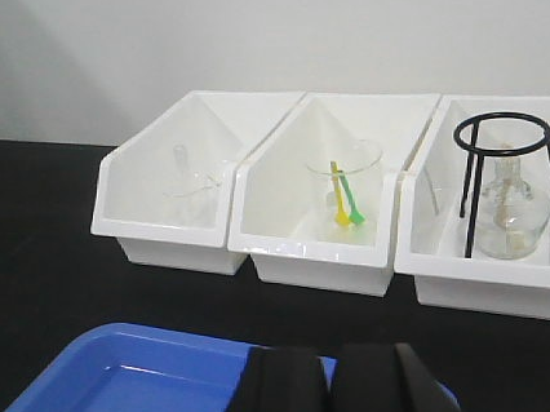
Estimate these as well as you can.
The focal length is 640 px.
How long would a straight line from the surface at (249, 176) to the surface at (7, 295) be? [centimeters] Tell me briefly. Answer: It's about 29.9 centimetres.
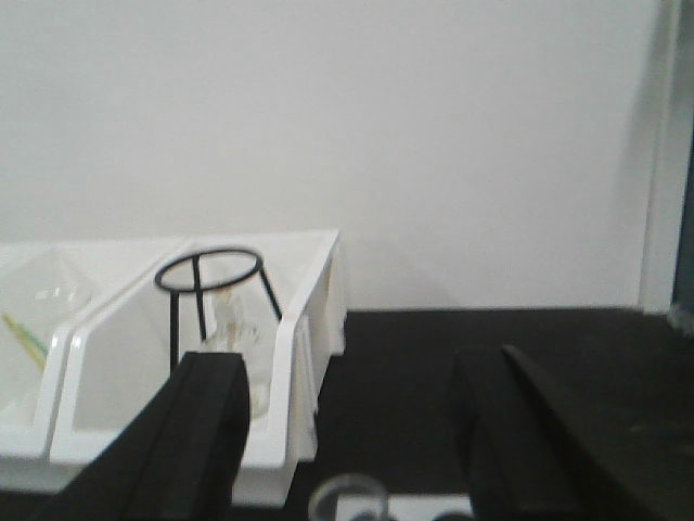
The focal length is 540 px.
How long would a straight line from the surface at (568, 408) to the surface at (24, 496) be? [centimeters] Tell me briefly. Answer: It's about 43.1 centimetres.
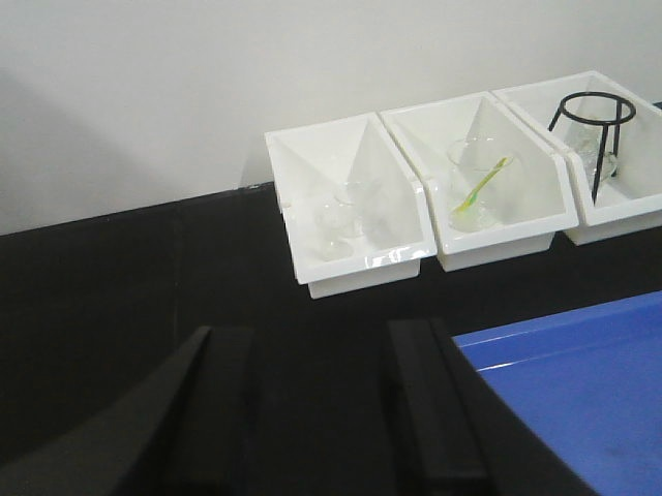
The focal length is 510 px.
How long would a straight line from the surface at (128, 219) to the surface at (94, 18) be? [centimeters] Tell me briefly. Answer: It's about 27.7 centimetres.
